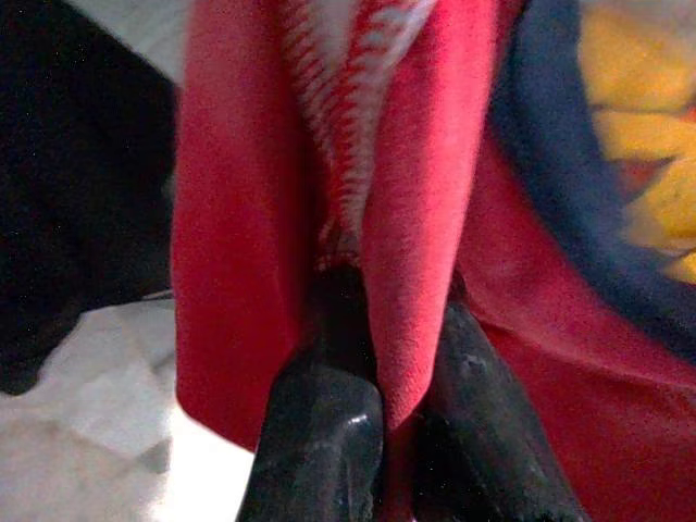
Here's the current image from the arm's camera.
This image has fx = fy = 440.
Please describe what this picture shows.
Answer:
The picture shows two black gripper fingers pinching a folded piece of red cloth with pale stitching, with dark and yellow material visible nearby.
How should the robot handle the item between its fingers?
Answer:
It should keep a steady grip and move slowly so that the soft cloth does not slip or snag.
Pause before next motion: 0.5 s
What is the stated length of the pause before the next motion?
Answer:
The stated pause is 0.5 seconds.
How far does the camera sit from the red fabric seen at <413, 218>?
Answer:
~54 mm
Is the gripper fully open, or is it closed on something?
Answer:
Closed on something.
